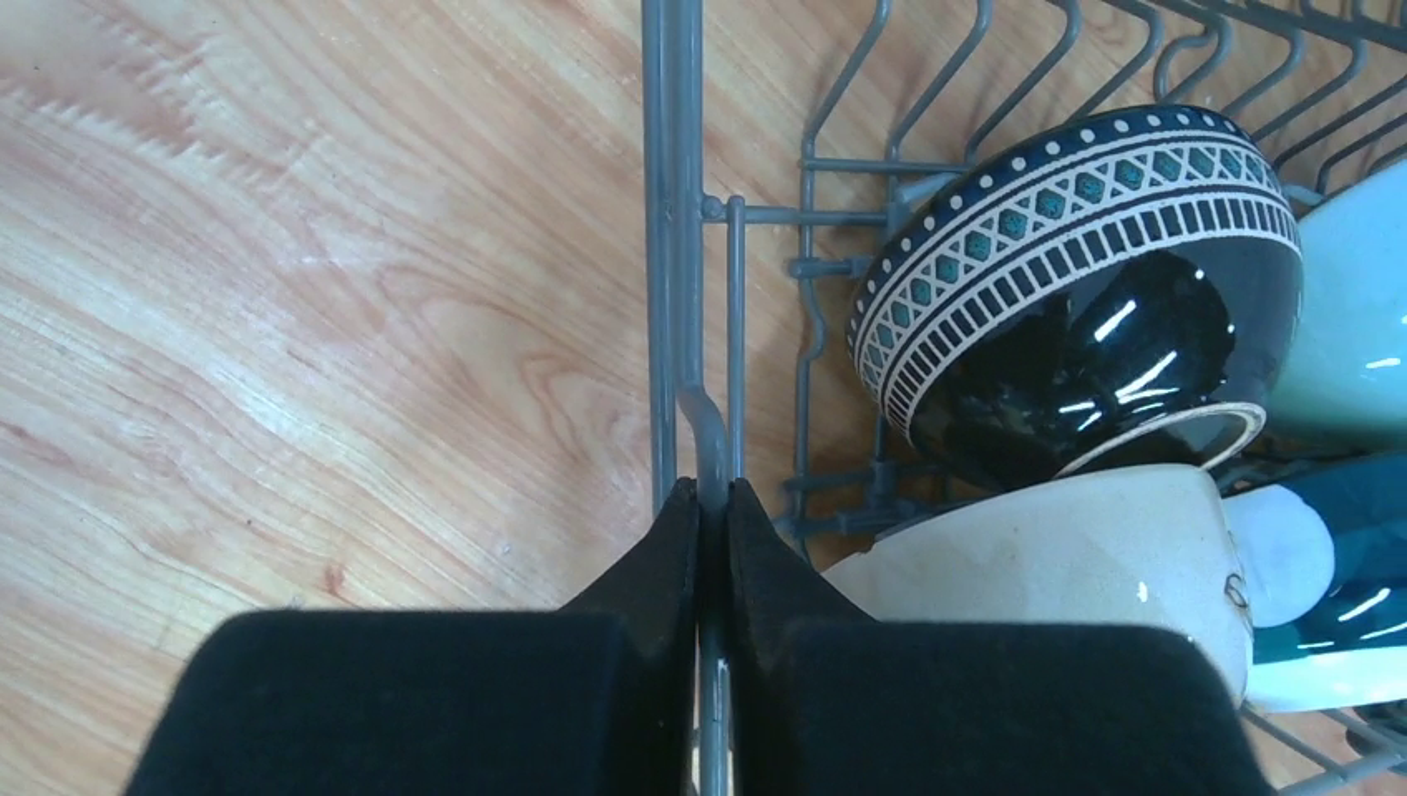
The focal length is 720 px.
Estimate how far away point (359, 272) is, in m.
0.182
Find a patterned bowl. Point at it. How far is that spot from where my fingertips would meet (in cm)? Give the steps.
Where the fingertips would meet: pixel (712, 494), depth ≈ 14.9 cm
Patterned bowl: pixel (1077, 299), depth ≈ 14.9 cm
Forward = object depth − fingertip depth = 14.9 − 14.9 = 0.0 cm
Right of the fingertips ≈ 7.6 cm
Down from the fingertips ≈ -4.1 cm
Total distance = √(forward² + right² + down²) = √(0.0² + 7.6² + (-4.1)²) = 8.6 cm
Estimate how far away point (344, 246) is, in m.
0.180
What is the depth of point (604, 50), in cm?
19.1
